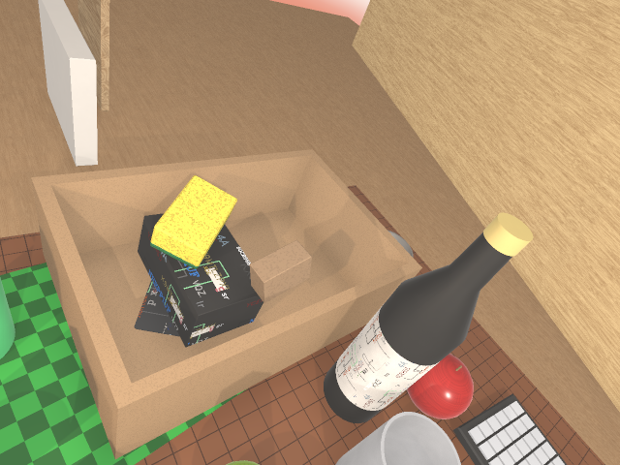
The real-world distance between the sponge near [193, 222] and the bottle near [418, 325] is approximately two hundred fifty-eight millimetres.
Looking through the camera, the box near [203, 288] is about four hundred twenty-eight millimetres away.
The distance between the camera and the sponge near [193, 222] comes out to four hundred twenty-six millimetres.
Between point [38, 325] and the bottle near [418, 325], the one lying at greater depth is point [38, 325].
